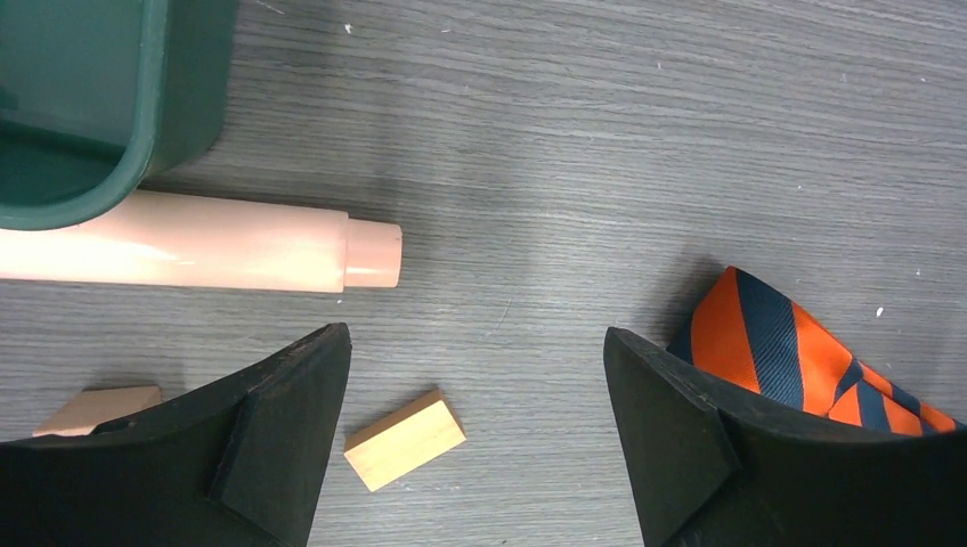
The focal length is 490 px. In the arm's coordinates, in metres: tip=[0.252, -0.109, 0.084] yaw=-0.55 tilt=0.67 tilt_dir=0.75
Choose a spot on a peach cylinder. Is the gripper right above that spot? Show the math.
Peach cylinder: at (176, 239)
Spot straight below the gripper: (441, 280)
Offset right in the image: about -0.093 m
Offset up in the image: about 0.026 m
Image right, in the arm's axes = (cos(yaw), sin(yaw)) = (cos(-0.55), sin(-0.55)) = (0.853, -0.523)
Image up, in the arm's axes = (-sin(yaw), cos(yaw)) = (0.523, 0.853)
Move = offset right * image right + offset up * image up = -0.093 * (0.853, -0.523) + 0.026 * (0.523, 0.853) = (-0.066, 0.071) m
New position = tip + move = (0.252, -0.109) + (-0.066, 0.071) = (0.186, -0.038) m
Length of the move = sqrt((-0.066)^2 + 0.071^2) = 0.097 m
Lined up (within 0.02 m)? 0.097 >= 0.02, so no
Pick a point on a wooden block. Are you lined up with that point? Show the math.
Wooden block: at (421, 430)
Spot straight below the gripper: (441, 280)
Offset right in the image: about -0.012 m
Offset up in the image: about -0.066 m
Image right, in the arm's axes = (cos(yaw), sin(yaw)) = (cos(-0.55), sin(-0.55)) = (0.853, -0.523)
Image up, in the arm's axes = (-sin(yaw), cos(yaw)) = (0.523, 0.853)
Move = offset right * image right + offset up * image up = -0.012 * (0.853, -0.523) + (-0.066) * (0.523, 0.853) = (-0.045, -0.050) m
New position = tip + move = (0.252, -0.109) + (-0.045, -0.050) = (0.207, -0.159) m
Length of the move = sqrt((-0.045)^2 + (-0.050)^2) = 0.067 m
Lined up (within 0.02 m)? 0.067 >= 0.02, so no
